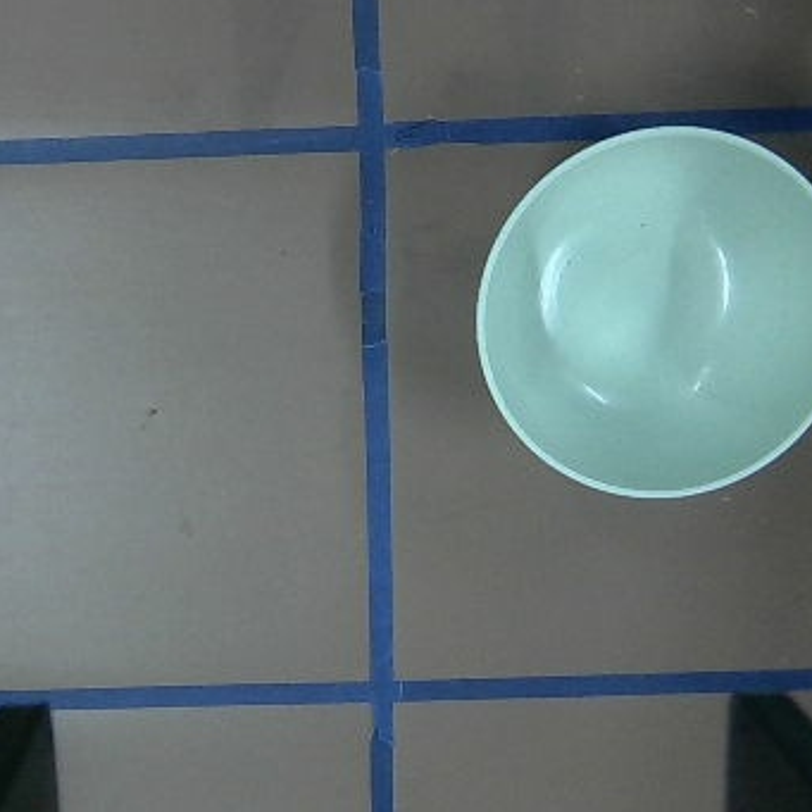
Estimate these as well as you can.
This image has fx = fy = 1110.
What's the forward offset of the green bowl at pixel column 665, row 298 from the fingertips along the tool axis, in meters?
0.292 meters.

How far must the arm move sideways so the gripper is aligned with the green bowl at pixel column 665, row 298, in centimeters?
Right: 13.3 centimeters.

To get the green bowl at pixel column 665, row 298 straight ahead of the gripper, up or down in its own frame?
Up.

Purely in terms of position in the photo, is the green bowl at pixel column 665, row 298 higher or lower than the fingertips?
Higher.

